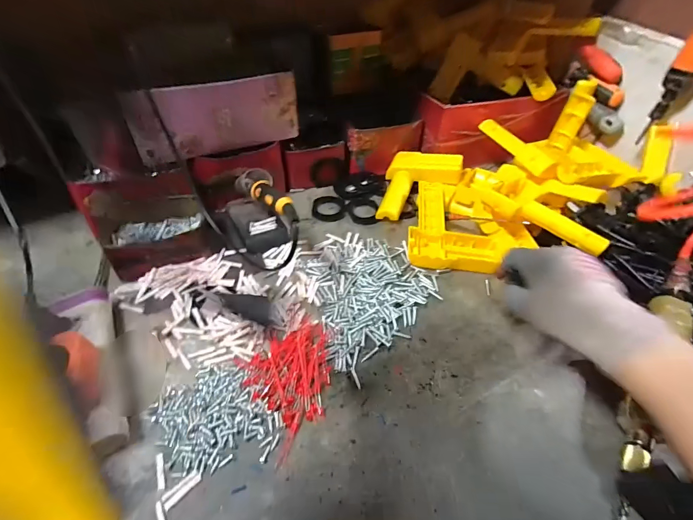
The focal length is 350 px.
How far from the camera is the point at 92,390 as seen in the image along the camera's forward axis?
0.285 meters

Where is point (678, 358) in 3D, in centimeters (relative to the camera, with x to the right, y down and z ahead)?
(21.4, 6.3, 22.5)

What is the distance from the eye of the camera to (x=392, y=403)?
0.326 meters

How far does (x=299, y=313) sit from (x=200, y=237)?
0.545 ft

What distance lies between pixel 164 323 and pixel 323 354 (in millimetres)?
179

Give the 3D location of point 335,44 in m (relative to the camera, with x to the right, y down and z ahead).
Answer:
(-0.017, -0.351, 0.570)

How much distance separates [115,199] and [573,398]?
54.4cm

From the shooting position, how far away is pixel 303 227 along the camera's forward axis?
0.502 meters

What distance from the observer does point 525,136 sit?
2.241ft

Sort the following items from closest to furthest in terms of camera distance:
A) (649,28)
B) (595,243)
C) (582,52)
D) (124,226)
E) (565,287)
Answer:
(565,287), (595,243), (124,226), (649,28), (582,52)

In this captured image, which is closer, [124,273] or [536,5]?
[124,273]

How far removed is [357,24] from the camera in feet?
2.225

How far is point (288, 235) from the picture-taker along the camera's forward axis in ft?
1.563

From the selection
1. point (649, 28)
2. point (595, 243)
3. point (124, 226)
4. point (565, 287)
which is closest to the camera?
point (565, 287)

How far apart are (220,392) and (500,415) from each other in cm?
25.6

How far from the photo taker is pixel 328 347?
35.8 cm

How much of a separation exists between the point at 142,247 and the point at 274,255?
0.495 feet

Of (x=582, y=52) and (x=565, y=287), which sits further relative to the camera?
(x=582, y=52)

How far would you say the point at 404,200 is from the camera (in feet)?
1.720

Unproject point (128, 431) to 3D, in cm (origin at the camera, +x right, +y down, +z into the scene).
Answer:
(-17.9, 14.1, 28.7)

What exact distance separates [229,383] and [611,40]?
0.734m

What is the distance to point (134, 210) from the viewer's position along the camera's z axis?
0.442m

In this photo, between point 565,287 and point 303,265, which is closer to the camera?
point 565,287
